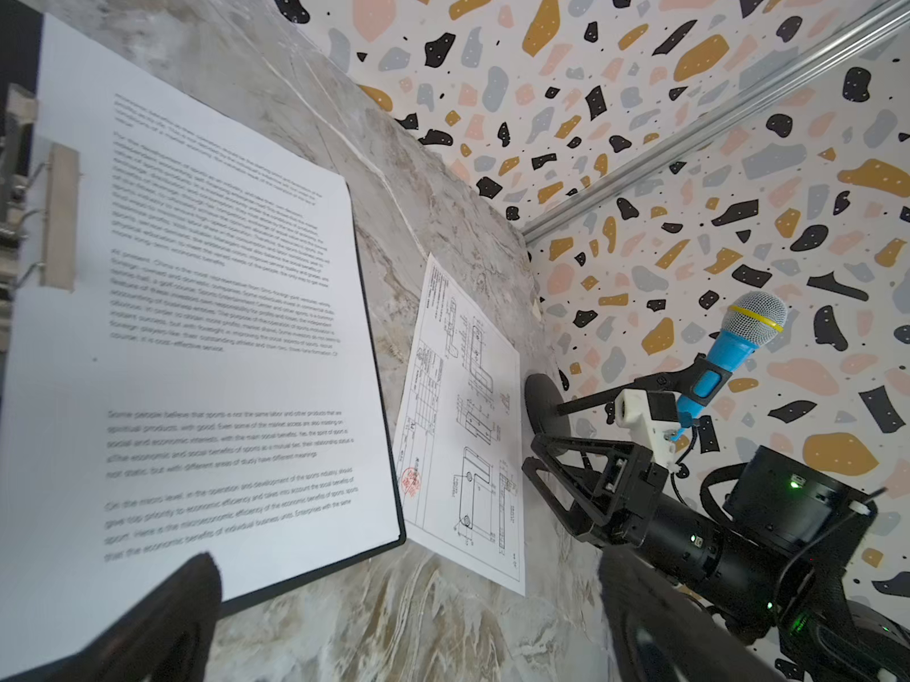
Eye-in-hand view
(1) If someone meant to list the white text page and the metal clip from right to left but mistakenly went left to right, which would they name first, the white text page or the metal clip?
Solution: the metal clip
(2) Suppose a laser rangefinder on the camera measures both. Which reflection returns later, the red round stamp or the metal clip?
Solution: the red round stamp
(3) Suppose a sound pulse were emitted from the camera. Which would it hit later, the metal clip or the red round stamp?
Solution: the red round stamp
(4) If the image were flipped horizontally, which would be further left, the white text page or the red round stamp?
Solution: the red round stamp
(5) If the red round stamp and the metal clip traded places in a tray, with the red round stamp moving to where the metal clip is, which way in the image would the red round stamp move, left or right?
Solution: left
